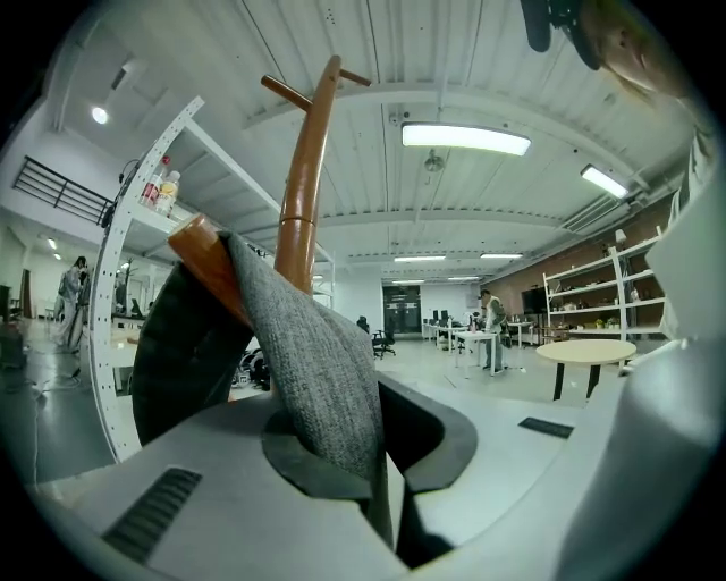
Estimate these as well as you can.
closer: the surface at <373, 312> or the surface at <428, 142> ... the surface at <428, 142>
the surface at <399, 314> depth estimate ... 18 feet
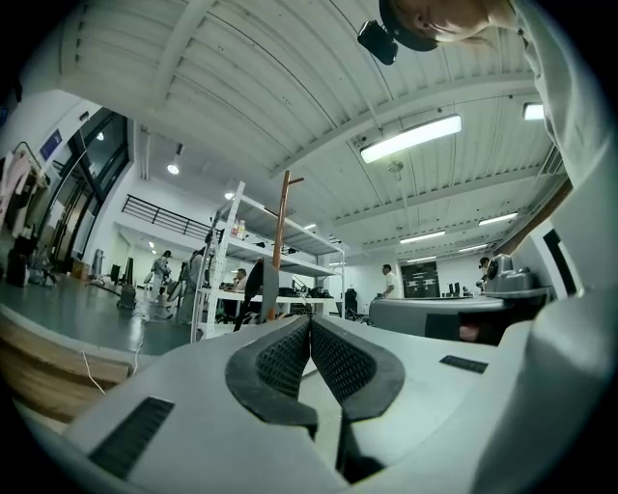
closer: the surface at <437, 188> or the surface at <302, 178> ... the surface at <302, 178>
the surface at <353, 205> depth estimate ... 10 feet
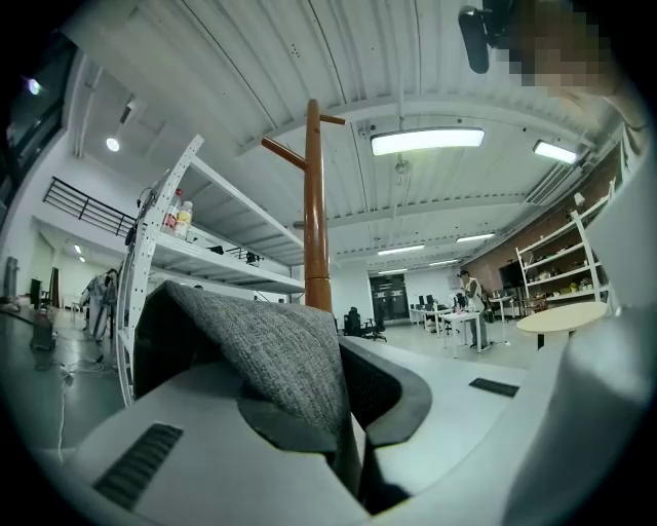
closer: the surface at <234, 165> or the surface at <392, 198> ... the surface at <234, 165>
the surface at <352, 315> depth estimate ... 16 feet
